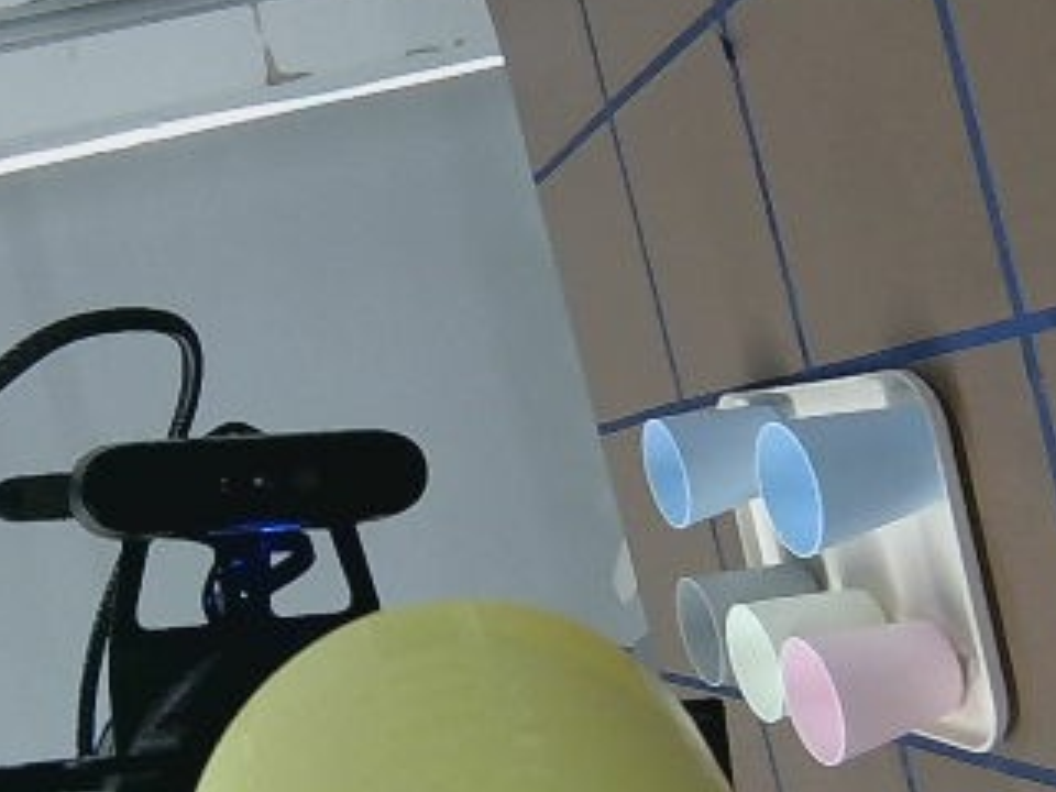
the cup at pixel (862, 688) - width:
6 cm
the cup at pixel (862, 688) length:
10 cm
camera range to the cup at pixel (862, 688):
87 cm
